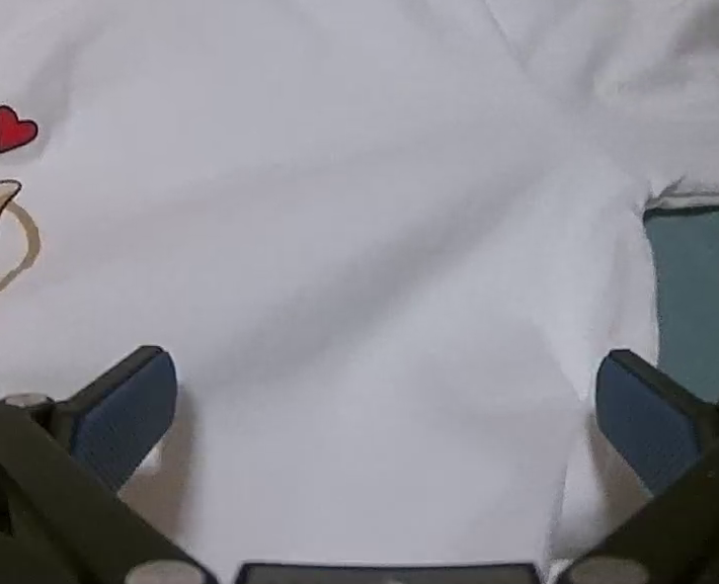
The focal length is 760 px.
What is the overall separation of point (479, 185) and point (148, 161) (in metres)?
0.105

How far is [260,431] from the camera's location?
0.187 metres

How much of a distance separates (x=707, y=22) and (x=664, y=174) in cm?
11.0

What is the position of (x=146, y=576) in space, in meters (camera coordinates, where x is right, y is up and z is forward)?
(-0.020, -0.027, 0.067)

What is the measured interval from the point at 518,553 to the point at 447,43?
0.607ft

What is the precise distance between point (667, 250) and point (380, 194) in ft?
0.341

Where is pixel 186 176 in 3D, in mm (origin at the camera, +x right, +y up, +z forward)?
(-52, 34, 224)

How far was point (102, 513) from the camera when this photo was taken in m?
0.077

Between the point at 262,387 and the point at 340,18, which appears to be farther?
the point at 340,18

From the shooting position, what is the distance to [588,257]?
9.16 inches

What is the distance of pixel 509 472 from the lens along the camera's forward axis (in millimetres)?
191

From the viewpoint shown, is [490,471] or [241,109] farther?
[241,109]

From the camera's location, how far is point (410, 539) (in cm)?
17.8

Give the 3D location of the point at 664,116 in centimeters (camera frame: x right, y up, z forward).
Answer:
(12.0, 6.6, 27.4)

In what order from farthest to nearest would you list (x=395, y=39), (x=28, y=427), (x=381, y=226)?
(x=395, y=39), (x=381, y=226), (x=28, y=427)

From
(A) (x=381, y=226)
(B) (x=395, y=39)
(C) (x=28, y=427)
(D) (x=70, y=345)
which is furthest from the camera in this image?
(B) (x=395, y=39)

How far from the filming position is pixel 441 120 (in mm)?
248

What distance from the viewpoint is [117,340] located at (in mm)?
189

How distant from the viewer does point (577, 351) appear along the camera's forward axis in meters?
0.213

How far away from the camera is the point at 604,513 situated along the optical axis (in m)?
0.181

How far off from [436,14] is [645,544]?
0.250 metres

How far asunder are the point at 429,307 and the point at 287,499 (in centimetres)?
6.9
